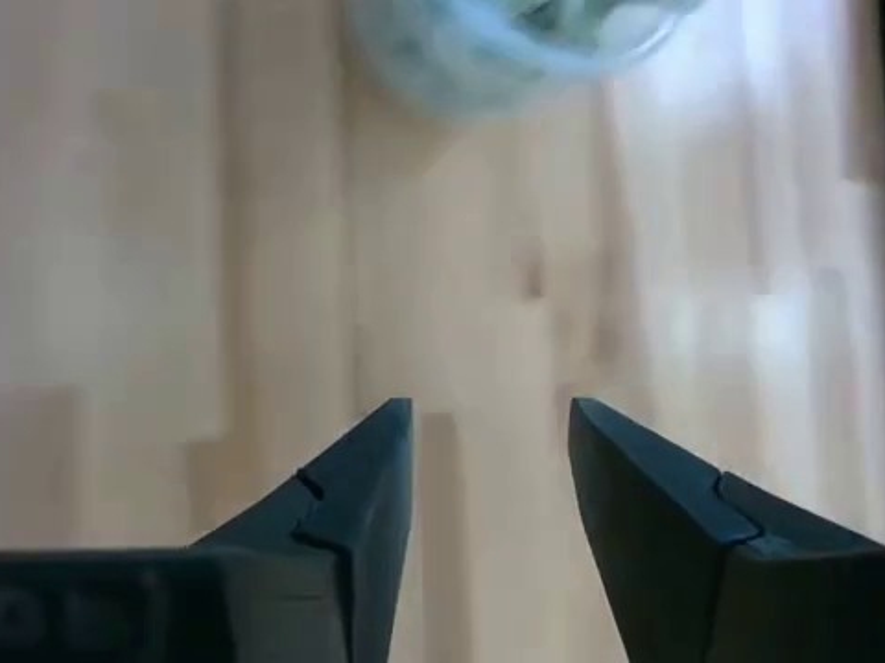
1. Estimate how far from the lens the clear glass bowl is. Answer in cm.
about 18.7 cm
